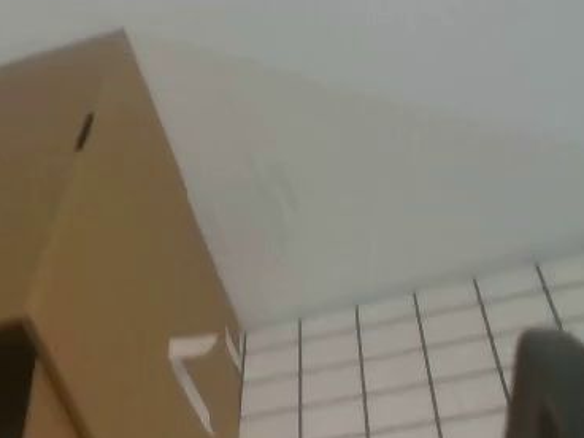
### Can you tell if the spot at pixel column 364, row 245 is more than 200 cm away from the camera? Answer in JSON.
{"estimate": false}

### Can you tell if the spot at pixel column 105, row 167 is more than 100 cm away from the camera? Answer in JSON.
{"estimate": false}

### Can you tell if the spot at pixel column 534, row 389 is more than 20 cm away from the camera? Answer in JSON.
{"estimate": false}

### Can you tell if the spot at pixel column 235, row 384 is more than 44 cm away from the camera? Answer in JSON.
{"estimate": true}

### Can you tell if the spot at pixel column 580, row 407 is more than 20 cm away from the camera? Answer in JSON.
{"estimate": false}

